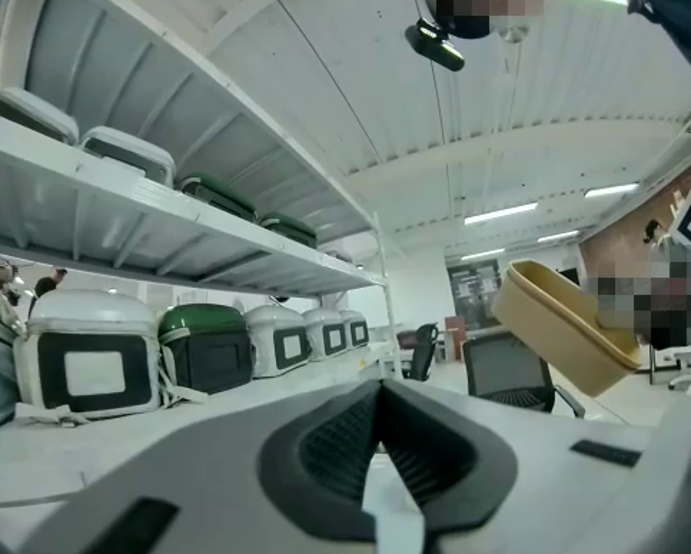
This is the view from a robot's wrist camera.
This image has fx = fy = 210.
Of the spot at pixel (428, 172) and the container near (562, 328), the more remote from the camera is the spot at pixel (428, 172).
In this image, the depth of the spot at pixel (386, 345) is roughly 1.3 metres.
The z-distance from the camera to the spot at pixel (382, 171) is 2.2 metres.
Out of the spot at pixel (259, 364) and the spot at pixel (567, 264), the one further from the camera is the spot at pixel (567, 264).
The estimated depth of the spot at pixel (464, 254) from the camera is 4.6 metres.
The camera is separated from the spot at pixel (419, 201) by 3.1 metres.
distance from the spot at pixel (464, 254) to the container near (562, 328) is roughly 5.2 metres
